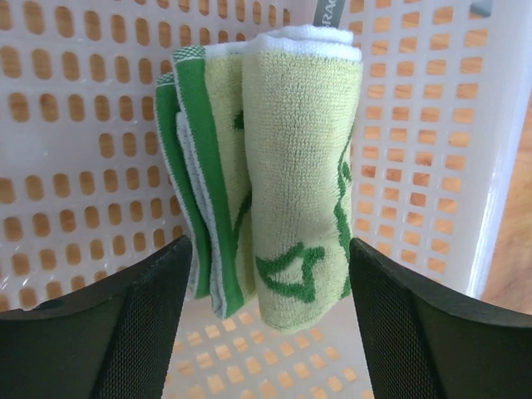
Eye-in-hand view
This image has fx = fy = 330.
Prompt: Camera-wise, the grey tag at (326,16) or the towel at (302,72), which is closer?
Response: The towel

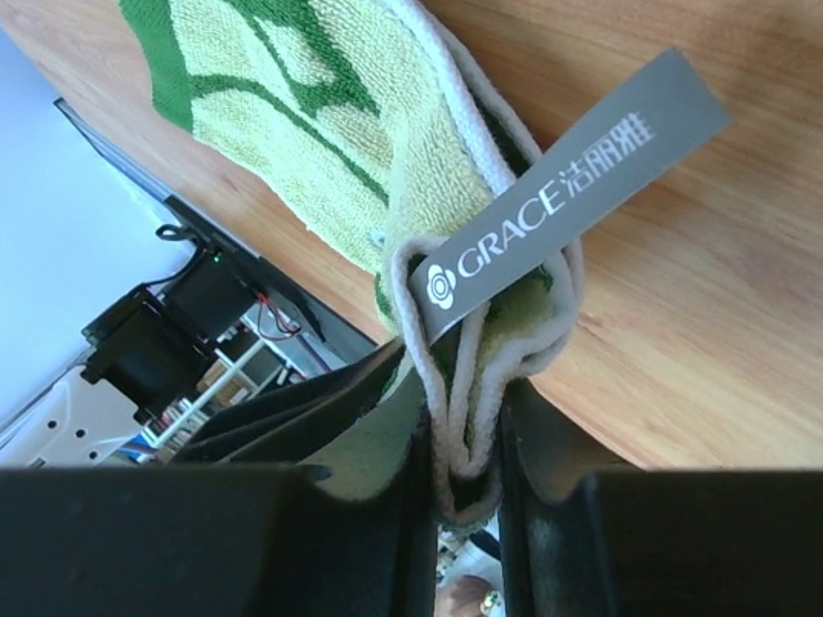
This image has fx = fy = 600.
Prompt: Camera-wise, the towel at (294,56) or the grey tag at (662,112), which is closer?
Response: The grey tag

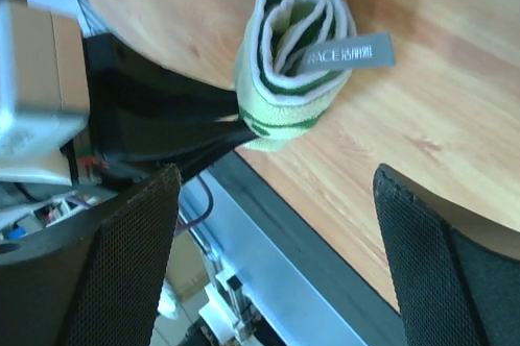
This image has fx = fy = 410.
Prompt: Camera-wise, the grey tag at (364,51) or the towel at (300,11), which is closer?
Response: The grey tag

